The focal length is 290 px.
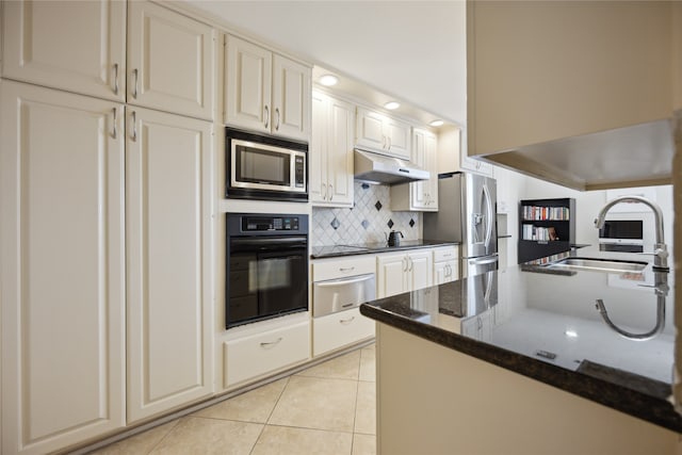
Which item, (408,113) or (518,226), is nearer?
(408,113)

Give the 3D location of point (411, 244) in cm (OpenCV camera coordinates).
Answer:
(78, 19, 321)

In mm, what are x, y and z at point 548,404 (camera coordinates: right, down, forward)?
(345, 294, 485)

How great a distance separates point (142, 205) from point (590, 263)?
97.9 inches

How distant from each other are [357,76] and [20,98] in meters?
2.06

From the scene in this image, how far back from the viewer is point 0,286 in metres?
1.16

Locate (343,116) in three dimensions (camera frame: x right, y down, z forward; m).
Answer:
(0.02, -1.02, 2.69)

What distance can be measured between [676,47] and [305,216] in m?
1.85

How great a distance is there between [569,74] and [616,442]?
579mm

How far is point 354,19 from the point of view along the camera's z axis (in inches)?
70.6

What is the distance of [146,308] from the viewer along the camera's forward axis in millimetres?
1491

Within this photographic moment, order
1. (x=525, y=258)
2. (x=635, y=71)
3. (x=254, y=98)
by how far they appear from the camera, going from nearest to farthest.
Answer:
(x=635, y=71) < (x=254, y=98) < (x=525, y=258)

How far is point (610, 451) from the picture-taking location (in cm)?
43

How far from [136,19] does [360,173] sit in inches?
71.1

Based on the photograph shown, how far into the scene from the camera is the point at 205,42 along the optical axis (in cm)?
169

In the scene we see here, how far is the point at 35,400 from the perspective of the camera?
1.23m

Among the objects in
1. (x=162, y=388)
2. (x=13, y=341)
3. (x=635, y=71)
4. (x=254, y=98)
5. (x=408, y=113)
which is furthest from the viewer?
(x=408, y=113)

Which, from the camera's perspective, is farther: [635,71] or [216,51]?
[216,51]

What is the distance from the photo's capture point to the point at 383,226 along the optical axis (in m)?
3.42

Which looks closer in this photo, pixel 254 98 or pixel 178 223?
pixel 178 223

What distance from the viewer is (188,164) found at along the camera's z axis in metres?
1.62

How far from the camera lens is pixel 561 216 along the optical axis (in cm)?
504

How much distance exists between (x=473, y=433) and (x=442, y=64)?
246 centimetres
